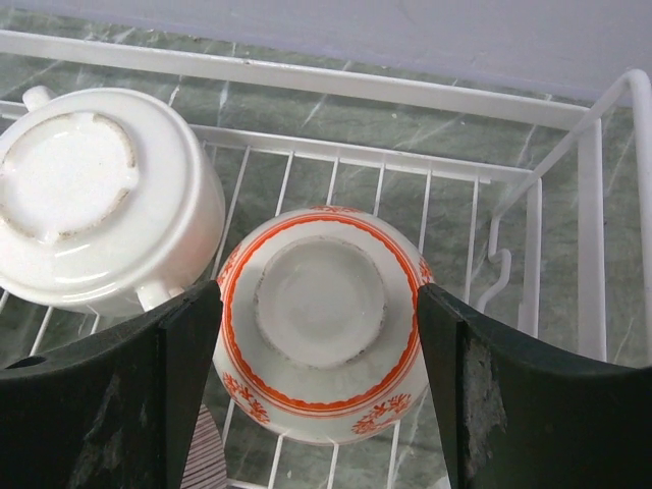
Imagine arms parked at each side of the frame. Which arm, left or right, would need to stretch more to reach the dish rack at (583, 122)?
Left

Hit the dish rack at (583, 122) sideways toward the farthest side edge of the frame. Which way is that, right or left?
Left

